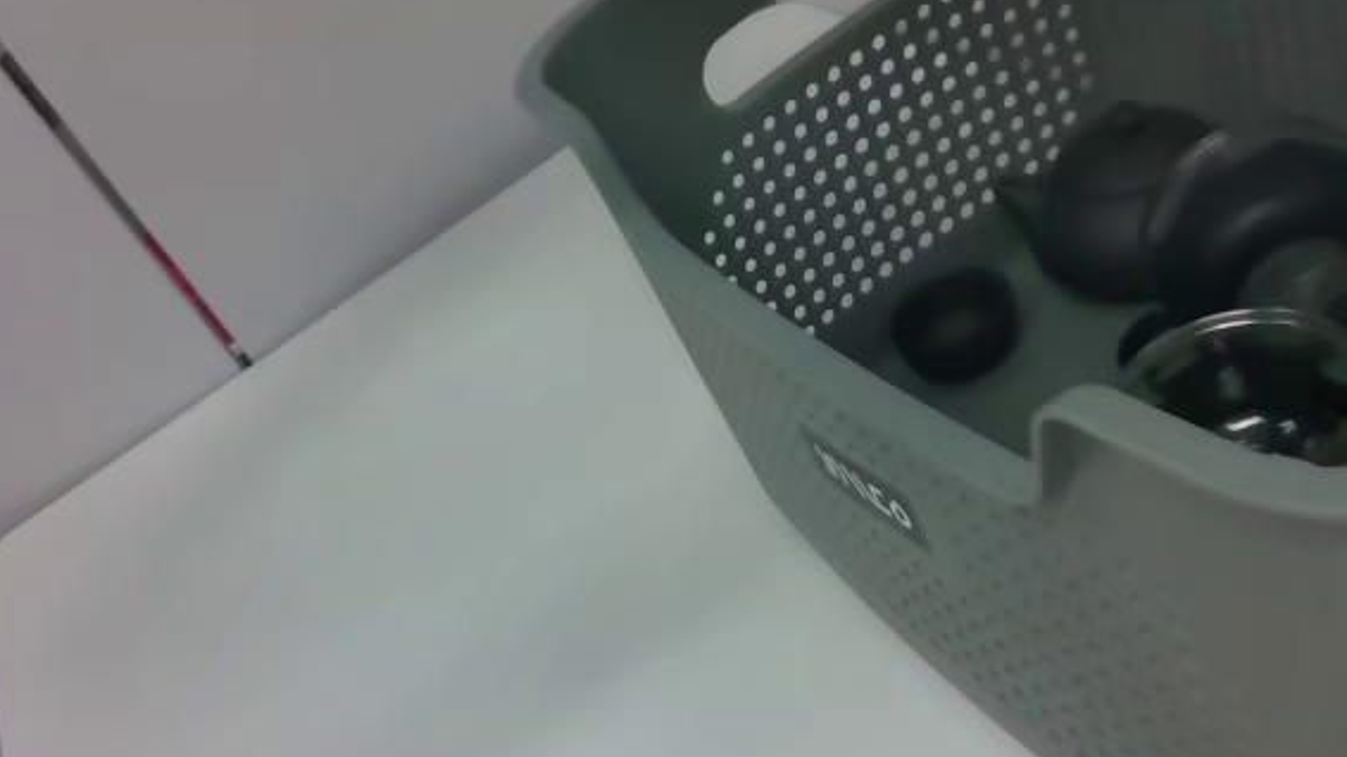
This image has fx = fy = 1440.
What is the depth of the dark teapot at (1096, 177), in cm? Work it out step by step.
Real span ~ 7.0 cm
Edge pixels: (1059, 279), (1124, 103)
Apparent span = sqrt((1124 - 1059)**2 + (279 - 103)**2) = 188 px
Depth = focal length * real span / apparent span = 1440 * 7.0 / 188 = 53.6 cm
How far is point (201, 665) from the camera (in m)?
0.657
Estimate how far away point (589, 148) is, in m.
0.423
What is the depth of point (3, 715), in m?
0.703
